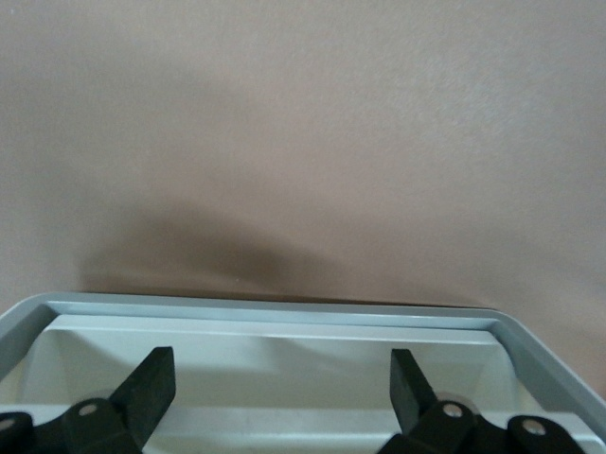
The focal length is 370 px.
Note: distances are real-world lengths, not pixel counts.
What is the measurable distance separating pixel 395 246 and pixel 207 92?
0.425 ft

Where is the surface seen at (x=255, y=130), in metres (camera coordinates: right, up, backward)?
(-0.026, 0.051, -0.186)

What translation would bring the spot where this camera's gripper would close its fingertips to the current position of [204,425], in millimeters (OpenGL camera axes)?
(-25, -5, 38)

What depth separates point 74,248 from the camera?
0.206m

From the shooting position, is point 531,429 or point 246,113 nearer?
point 531,429

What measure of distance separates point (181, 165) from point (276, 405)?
0.465ft

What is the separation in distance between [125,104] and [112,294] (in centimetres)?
10.4

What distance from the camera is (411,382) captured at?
0.406ft

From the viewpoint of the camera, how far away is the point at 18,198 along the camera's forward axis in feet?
0.640

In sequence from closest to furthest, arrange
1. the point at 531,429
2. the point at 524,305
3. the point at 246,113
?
the point at 531,429 < the point at 246,113 < the point at 524,305

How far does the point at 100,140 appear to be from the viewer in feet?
0.609

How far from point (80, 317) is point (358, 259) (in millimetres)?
154

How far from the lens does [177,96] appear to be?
17.9 cm

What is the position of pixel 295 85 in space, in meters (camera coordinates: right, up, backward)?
(-0.005, 0.071, -0.179)

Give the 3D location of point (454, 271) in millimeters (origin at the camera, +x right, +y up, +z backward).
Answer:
(89, -24, -218)

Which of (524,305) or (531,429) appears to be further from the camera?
(524,305)

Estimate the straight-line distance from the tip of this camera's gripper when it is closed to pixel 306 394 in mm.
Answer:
50

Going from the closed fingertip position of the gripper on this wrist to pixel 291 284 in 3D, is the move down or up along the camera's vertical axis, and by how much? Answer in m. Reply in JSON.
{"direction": "up", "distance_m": 0.031}

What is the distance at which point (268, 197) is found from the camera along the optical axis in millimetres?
199

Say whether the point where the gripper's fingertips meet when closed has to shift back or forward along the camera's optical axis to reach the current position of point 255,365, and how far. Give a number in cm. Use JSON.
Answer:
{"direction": "forward", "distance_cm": 3.1}

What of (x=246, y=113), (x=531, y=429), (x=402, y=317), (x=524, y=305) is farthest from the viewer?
(x=524, y=305)

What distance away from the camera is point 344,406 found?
0.208 metres

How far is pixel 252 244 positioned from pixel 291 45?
0.104 meters

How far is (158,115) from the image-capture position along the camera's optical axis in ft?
0.598

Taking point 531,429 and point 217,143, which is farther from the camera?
point 217,143

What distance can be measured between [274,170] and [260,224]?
0.031 metres

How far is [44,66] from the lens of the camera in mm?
173
